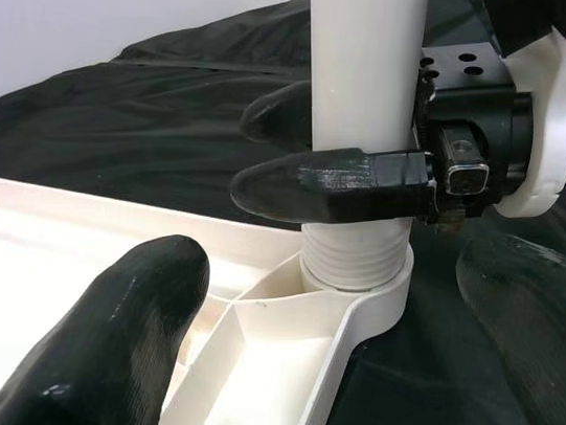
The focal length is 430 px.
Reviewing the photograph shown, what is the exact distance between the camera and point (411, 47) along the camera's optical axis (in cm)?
13.6

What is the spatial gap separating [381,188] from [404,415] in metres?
0.12

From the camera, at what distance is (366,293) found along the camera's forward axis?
20.3cm

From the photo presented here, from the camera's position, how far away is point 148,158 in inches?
17.02

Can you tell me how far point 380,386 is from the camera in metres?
0.20

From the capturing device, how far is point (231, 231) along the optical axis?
25.7cm

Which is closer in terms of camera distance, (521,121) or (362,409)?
(521,121)

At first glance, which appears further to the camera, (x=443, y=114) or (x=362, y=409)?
(x=362, y=409)

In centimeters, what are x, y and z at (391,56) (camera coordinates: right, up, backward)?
(3.5, 5.0, -13.5)

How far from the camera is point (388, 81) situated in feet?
0.46

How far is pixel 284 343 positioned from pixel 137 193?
227 mm

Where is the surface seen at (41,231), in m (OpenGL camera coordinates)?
(-0.183, -0.015, -0.329)

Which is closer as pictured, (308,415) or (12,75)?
(308,415)

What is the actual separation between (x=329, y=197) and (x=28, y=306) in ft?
0.73

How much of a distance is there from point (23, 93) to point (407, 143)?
560mm

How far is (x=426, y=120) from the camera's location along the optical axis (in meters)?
0.14

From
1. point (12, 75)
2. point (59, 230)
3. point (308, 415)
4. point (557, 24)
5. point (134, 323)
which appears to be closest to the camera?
point (134, 323)

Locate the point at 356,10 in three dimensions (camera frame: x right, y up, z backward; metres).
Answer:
(0.022, 0.061, -0.130)

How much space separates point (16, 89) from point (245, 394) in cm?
50.7

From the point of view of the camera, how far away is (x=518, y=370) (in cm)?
7.6

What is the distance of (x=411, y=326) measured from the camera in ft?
0.74

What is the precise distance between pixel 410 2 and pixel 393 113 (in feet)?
0.11

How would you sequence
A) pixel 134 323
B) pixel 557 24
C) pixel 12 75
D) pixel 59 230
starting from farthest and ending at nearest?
pixel 12 75 → pixel 59 230 → pixel 557 24 → pixel 134 323
